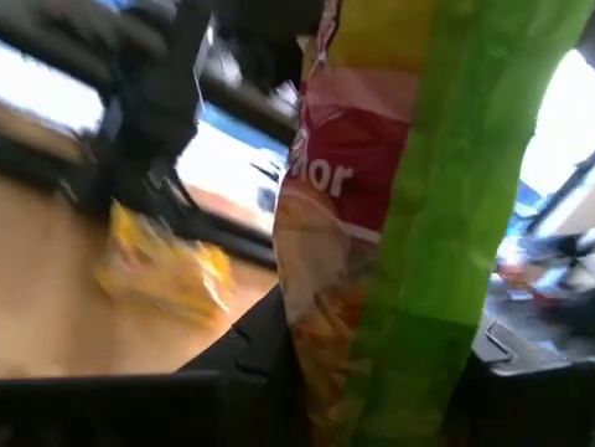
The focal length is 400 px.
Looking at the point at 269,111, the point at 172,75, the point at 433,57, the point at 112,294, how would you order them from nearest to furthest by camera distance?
the point at 433,57, the point at 112,294, the point at 172,75, the point at 269,111

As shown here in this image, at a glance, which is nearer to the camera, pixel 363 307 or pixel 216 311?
pixel 363 307

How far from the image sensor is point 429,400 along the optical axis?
6.5 centimetres

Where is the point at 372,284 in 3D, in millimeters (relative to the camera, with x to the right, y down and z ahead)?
(12, 10, 64)

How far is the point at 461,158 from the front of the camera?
0.187 ft

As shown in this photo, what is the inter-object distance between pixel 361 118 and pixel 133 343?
0.356 m

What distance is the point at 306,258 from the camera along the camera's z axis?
71mm

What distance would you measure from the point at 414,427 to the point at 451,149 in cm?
4.6

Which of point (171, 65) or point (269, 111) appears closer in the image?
point (171, 65)

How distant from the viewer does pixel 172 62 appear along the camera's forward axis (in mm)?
432

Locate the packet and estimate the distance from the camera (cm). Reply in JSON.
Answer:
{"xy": [409, 212], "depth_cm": 6.0}

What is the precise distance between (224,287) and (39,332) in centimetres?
19.5

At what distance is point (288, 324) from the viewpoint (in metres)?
0.076

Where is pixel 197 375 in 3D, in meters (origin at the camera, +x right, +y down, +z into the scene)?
(-0.009, 0.014, 0.037)

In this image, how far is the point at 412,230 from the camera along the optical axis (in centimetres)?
6.0

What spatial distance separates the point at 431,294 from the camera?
0.200 ft

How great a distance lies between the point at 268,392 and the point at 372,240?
27 mm

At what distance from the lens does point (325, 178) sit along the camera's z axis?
67 mm
